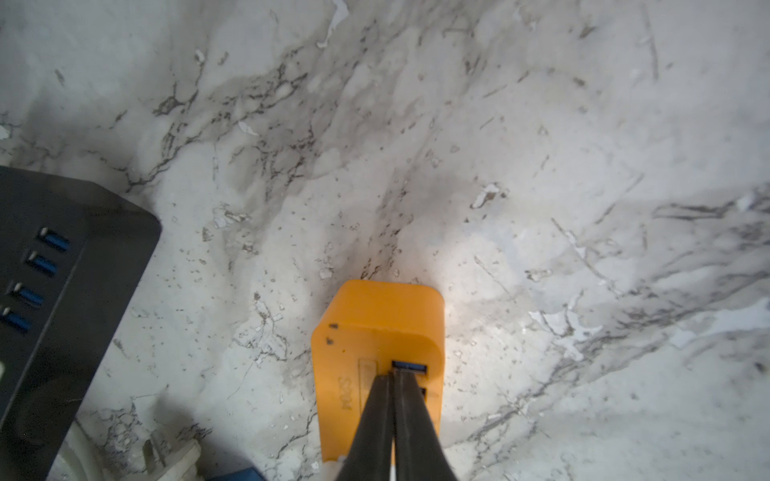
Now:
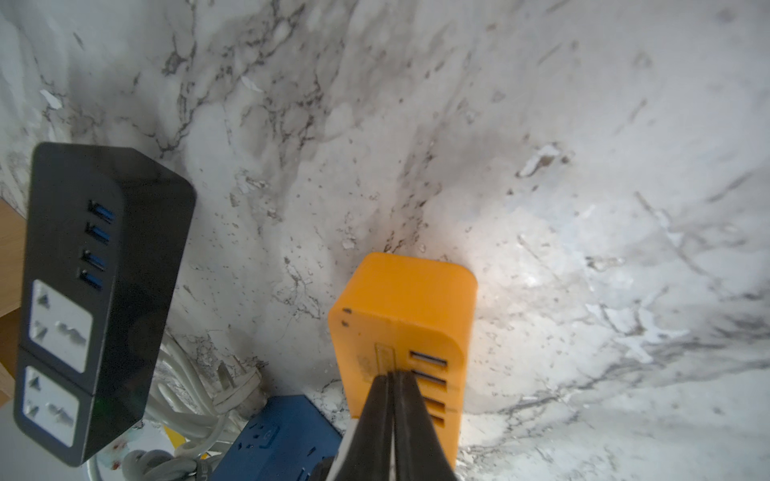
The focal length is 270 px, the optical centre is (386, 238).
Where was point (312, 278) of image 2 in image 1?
[283, 313]
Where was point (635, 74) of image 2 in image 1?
[539, 139]
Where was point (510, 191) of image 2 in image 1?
[467, 220]
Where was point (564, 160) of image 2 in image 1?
[503, 195]
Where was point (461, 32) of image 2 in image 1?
[427, 104]
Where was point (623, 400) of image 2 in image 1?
[568, 401]
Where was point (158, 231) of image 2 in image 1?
[114, 264]
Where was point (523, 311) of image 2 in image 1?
[483, 324]
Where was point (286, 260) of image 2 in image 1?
[256, 296]
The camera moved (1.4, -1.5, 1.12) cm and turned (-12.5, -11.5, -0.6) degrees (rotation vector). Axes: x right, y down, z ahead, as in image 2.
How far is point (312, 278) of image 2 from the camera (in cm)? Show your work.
In image 1: (283, 313)
Lens distortion: small
Without the rotation = (283, 313) rotated by (12.5, 11.5, 0.6) degrees = (344, 249)
Disparity in x = 344 − 312 = 32 px
Pixels from centre = 344 − 386 = -42 px
Depth = (focal length × move right − pixels from centre × move ahead) / disparity = (270 × 1.4 − (-42) × 1.12) / 32 = (378 − (-47.04)) / 32 = 425.04 / 32 = 13.3 cm
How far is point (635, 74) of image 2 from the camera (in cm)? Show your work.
In image 1: (539, 139)
Lens distortion: small, but non-square pixels can throw off triangulation
Estimated depth ≈ 6.1 cm
